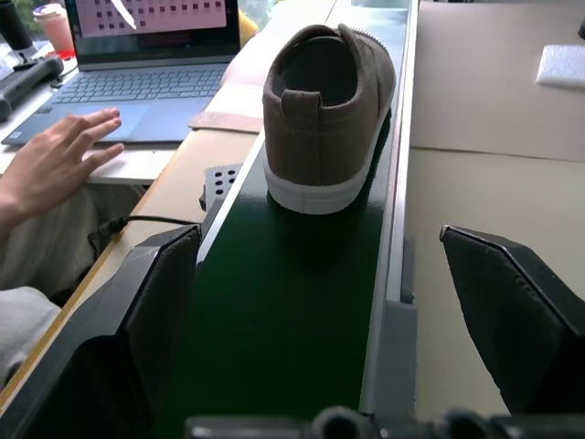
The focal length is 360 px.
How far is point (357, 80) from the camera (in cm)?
14.9
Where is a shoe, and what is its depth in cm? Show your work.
Location: (322, 164)
Opposite edges: (290, 208), (350, 29)
Size in pixels = √((350 − 290)² + (208 − 29)²) = 189 px
True size ≈ 8.3 cm
Distance = focal length × true size / size in pixels = 360 × 8.3 / 189 = 15.8 cm
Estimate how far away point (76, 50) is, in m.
0.585
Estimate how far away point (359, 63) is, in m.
0.146
